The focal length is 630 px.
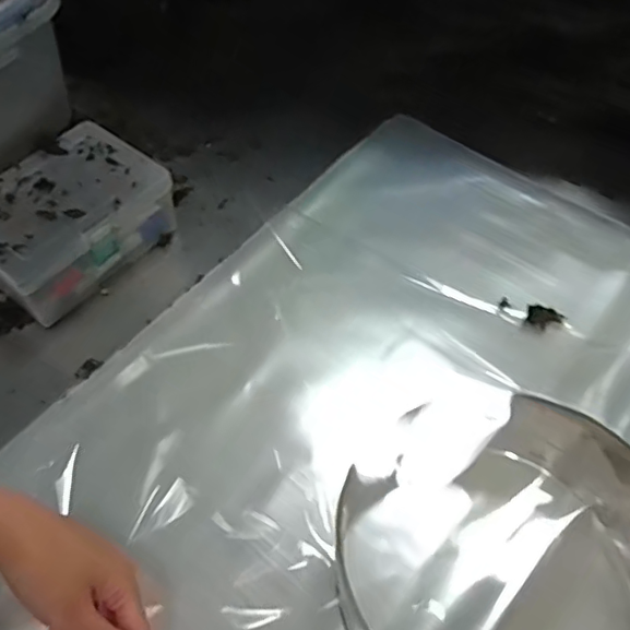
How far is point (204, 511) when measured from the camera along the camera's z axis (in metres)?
0.470

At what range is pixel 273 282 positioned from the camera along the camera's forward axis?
0.583 metres

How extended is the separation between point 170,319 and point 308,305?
12.9cm

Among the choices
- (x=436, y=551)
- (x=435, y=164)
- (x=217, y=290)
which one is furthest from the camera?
(x=435, y=164)

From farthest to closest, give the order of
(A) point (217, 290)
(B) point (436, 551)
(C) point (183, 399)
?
(A) point (217, 290)
(C) point (183, 399)
(B) point (436, 551)

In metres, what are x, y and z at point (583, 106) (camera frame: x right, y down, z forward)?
(0.281, -0.218, 0.710)

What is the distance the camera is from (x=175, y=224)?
2.109 ft

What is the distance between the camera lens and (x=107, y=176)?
0.584 metres

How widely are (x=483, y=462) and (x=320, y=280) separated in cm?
21.5

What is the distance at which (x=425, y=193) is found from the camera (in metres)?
0.666

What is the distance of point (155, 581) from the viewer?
1.468ft

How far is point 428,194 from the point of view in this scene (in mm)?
664

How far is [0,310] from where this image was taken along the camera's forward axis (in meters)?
0.579

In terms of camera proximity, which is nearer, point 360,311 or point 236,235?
point 360,311

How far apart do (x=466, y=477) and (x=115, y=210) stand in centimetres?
37.5

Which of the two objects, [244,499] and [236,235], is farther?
[236,235]

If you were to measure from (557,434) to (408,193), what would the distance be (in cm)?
29.3

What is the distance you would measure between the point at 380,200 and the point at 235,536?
36.7 cm

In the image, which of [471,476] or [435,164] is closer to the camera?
[471,476]

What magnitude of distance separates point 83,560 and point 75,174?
14.47 inches

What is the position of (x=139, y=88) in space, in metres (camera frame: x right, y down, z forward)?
(-0.220, -0.278, 0.784)

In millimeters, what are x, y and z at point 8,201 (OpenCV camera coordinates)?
(-281, -103, 562)

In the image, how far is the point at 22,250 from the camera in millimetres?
533
